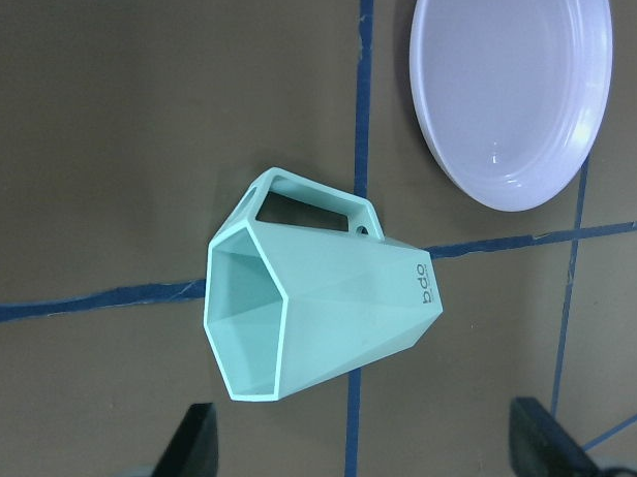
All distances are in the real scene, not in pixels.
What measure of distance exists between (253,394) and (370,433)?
166 millimetres

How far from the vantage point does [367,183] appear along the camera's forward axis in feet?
1.008

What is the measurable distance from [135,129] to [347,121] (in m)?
0.121

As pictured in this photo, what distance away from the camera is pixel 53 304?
233 millimetres

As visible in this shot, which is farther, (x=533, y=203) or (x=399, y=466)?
(x=399, y=466)

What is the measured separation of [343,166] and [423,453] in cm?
25.1

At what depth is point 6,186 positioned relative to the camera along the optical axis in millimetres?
214

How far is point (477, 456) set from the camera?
43.1cm

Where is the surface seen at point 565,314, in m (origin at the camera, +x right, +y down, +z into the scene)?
(0.235, 0.072, 0.455)

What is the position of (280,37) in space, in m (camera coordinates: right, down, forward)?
(-0.020, -0.108, 0.261)

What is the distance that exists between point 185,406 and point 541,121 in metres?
0.325

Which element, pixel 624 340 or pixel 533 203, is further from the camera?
pixel 624 340

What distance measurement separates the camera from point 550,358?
1.505ft

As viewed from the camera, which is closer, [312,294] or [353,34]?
[312,294]

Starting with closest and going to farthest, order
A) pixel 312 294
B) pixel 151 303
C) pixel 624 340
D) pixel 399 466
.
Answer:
1. pixel 312 294
2. pixel 151 303
3. pixel 399 466
4. pixel 624 340

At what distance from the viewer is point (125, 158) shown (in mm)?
236

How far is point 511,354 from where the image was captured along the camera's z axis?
42.5 cm

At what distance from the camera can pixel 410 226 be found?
33.3 centimetres

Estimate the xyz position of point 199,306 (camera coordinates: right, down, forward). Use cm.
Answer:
(-6.6, 3.8, 27.0)

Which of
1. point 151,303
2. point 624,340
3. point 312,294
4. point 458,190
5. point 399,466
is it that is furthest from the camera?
point 624,340

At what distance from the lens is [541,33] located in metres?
0.353

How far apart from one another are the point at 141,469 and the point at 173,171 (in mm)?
167

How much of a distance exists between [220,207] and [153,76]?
0.073 metres
